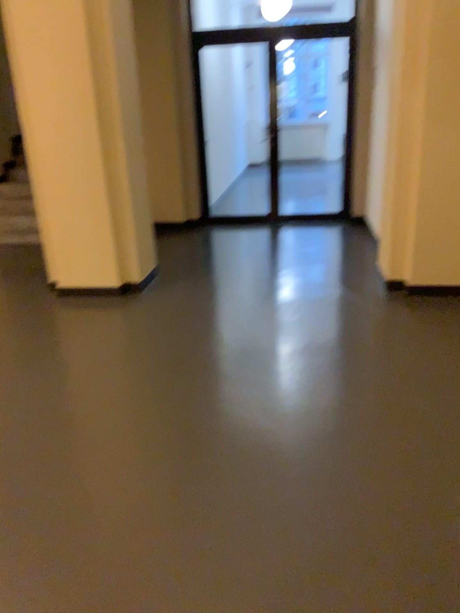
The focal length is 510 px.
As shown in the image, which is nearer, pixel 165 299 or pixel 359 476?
pixel 359 476

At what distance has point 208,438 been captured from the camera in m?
2.29

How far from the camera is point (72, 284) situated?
4285 millimetres

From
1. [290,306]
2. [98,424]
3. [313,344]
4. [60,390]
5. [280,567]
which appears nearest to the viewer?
[280,567]

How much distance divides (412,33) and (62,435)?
327 centimetres

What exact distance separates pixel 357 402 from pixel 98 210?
104 inches

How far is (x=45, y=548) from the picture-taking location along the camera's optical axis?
179cm

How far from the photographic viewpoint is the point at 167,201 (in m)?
4.42

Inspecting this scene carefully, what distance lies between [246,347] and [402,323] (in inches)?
39.2

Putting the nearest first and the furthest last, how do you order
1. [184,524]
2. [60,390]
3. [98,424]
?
[184,524]
[98,424]
[60,390]

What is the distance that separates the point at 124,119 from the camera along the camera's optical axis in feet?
12.5

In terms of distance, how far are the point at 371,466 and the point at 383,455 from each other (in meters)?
0.10

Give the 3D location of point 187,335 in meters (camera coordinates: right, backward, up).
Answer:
(-0.28, -3.40, -0.24)

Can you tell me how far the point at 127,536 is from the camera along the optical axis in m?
1.82

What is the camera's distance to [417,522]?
183cm

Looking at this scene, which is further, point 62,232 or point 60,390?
point 62,232

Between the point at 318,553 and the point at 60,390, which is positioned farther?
the point at 60,390

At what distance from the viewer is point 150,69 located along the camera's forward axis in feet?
13.3

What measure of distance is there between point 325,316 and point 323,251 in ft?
4.41

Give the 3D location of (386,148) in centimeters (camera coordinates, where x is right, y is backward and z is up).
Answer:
(115, -377, 111)

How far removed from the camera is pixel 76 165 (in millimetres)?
3979

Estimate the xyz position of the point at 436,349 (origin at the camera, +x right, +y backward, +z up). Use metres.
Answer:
(1.16, -2.88, -0.28)

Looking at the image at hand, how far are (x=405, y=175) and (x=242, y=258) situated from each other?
5.10 ft
